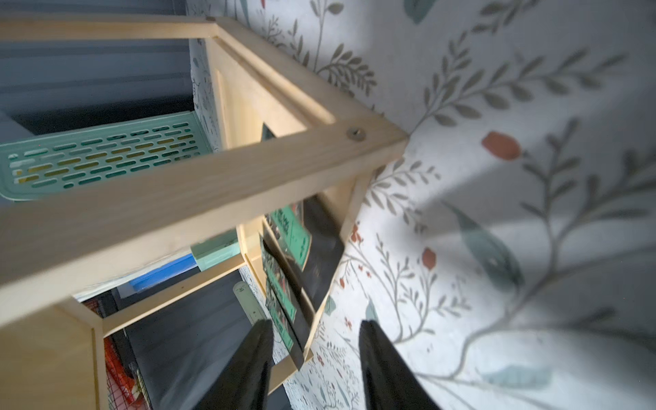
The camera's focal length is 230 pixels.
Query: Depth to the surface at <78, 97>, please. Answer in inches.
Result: Around 14.3 inches.
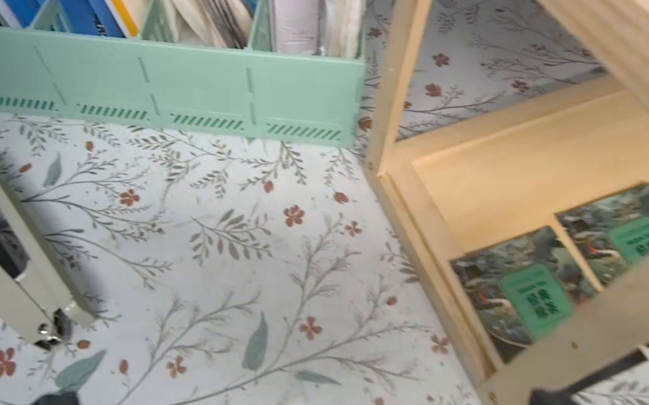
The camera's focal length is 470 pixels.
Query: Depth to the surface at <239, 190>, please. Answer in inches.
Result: Around 14.5 inches.
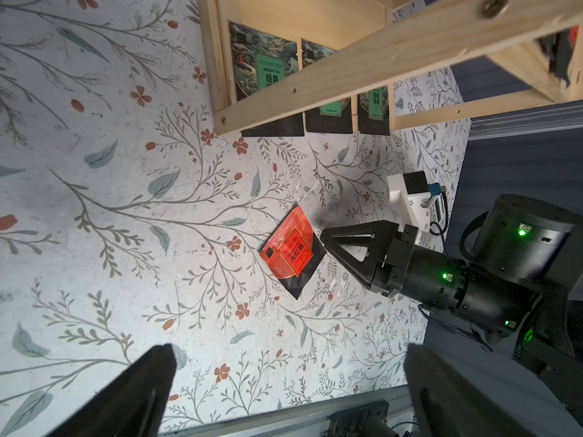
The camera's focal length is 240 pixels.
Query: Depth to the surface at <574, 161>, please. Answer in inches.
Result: Around 23.5 inches.
